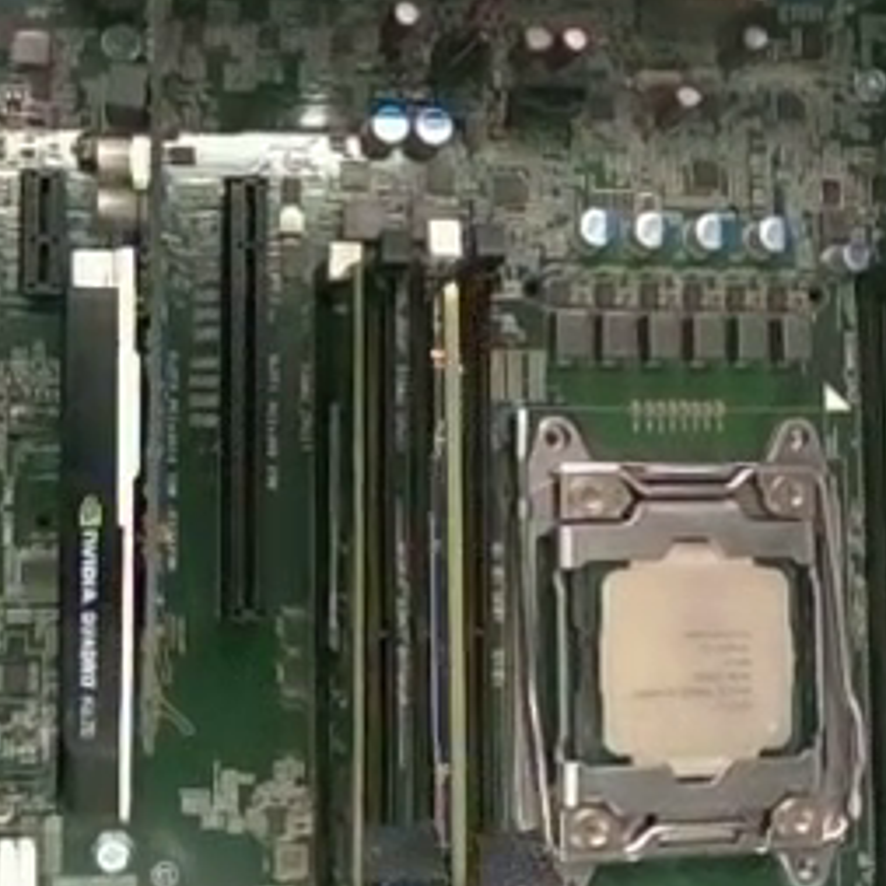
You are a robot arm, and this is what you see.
What's the actual width across the processor?

Something like 4 cm.

What's the distance from my viewpoint to the processor?

Looks like 29 cm.

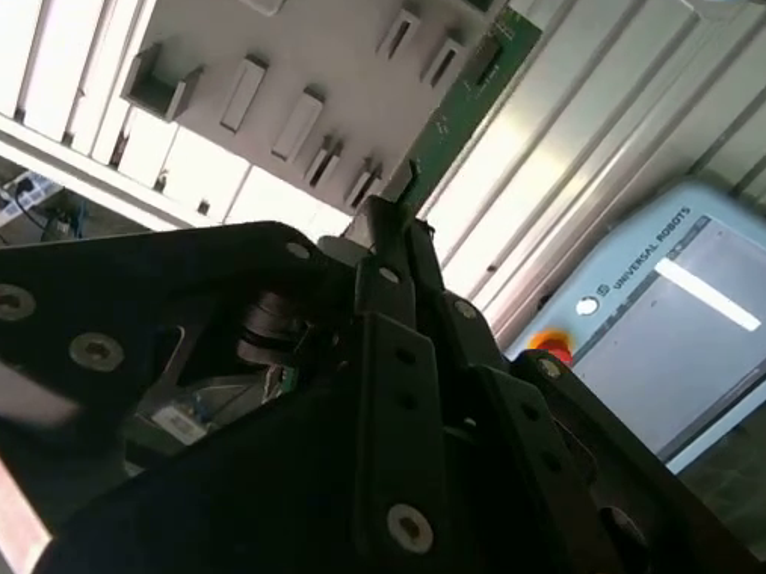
What's the distance from my viewpoint to the ram?

Looks like 17 cm.

